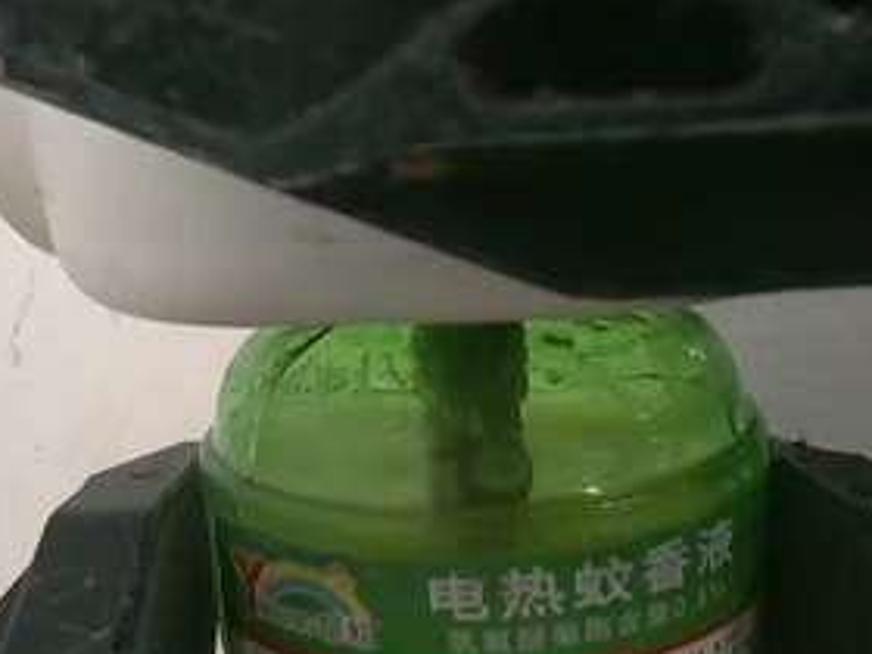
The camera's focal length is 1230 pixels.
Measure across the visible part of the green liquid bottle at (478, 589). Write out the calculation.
Real span ~ 3.8 cm
Edge pixels: (218, 601), (762, 577)
Span in the image = sqrt((762 - 218)**2 + (601 - 577)**2) = 545 px
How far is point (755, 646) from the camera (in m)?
0.087
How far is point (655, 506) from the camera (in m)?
0.077
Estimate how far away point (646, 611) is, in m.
0.078
